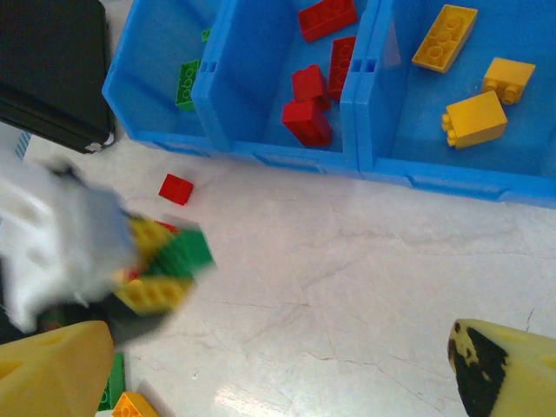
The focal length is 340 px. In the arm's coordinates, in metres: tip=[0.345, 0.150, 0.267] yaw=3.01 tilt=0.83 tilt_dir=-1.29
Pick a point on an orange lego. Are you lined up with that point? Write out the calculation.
Orange lego: pixel (506, 77)
Where the gripper would land if lowered straight down: (387, 317)
Offset right in the picture ≈ 0.121 m
Offset up in the picture ≈ 0.194 m
Picture right, in the arm's axes = (cos(yaw), sin(yaw)) = (cos(3.01), sin(3.01)) = (-0.991, 0.131)
Picture up, in the arm's axes = (-sin(yaw), cos(yaw)) = (-0.131, -0.991)
Move = offset right · picture right + offset up · picture up = 0.121 · (-0.991, 0.131) + 0.194 · (-0.131, -0.991) = (-0.145, -0.176) m
Target = tip + move = (0.345, 0.150) + (-0.145, -0.176) = (0.200, -0.026) m
Length of the move = √((-0.145)² + (-0.176)²) = 0.228 m
Lined up (within 0.02 m)? 0.228 ≥ 0.02, so no
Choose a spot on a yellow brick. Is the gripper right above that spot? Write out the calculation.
Yellow brick: pixel (475, 121)
Where the gripper would land if lowered straight down: (387, 317)
Offset right in the picture ≈ 0.092 m
Offset up in the picture ≈ 0.159 m
Picture right, in the arm's axes = (cos(yaw), sin(yaw)) = (cos(3.01), sin(3.01)) = (-0.991, 0.131)
Picture up, in the arm's axes = (-sin(yaw), cos(yaw)) = (-0.131, -0.991)
Move = offset right · picture right + offset up · picture up = 0.092 · (-0.991, 0.131) + 0.159 · (-0.131, -0.991) = (-0.112, -0.146) m
Target = tip + move = (0.345, 0.150) + (-0.112, -0.146) = (0.233, 0.004) m
Length of the move = √((-0.112)² + (-0.146)²) = 0.184 m
Lined up (within 0.02 m)? 0.184 ≥ 0.02, so no
